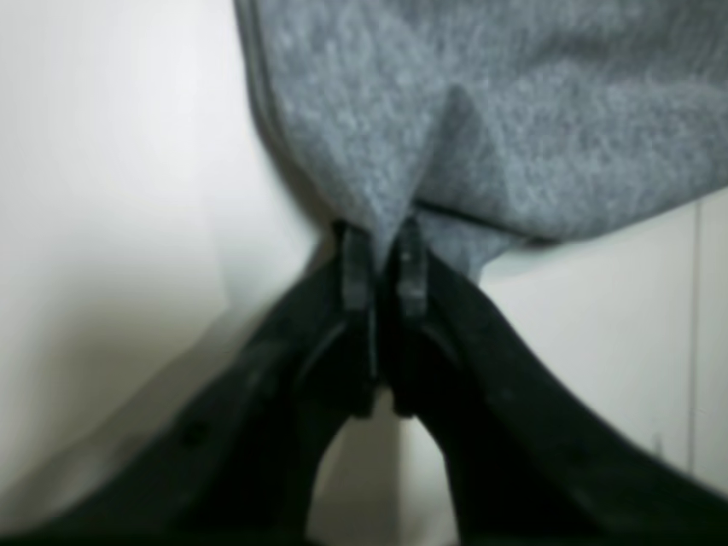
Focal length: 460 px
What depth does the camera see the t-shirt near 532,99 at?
~12.4 cm
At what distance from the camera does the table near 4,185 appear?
~9.4 cm
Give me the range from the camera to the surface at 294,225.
~11.2 cm
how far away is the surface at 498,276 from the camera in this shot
~14.2 cm
